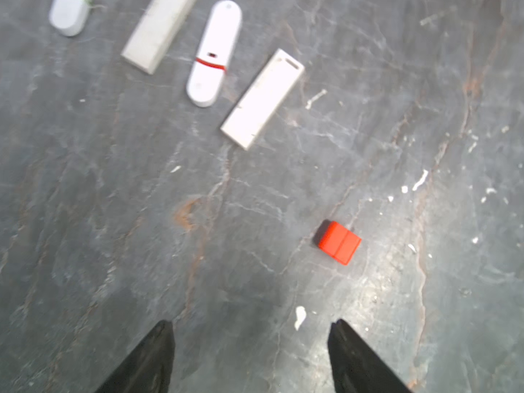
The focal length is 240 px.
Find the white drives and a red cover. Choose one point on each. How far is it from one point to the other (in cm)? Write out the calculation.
White drives: at (261, 99), depth ≈ 13.9 cm
Red cover: at (339, 242), depth ≈ 12.9 cm
Offset in the image plane ≈ 8.5 cm
Depth offset = 13.9 − 12.9 = 1.0 cm
Total distance = √(offset in the image plane² + depth offset²) = √(8.5² + 1.0²) = 8.6 cm
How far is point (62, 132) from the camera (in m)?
0.149
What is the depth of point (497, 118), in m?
0.140
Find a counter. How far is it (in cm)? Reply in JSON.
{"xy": [17, 236], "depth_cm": 14.3}
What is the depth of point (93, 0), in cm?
15.6
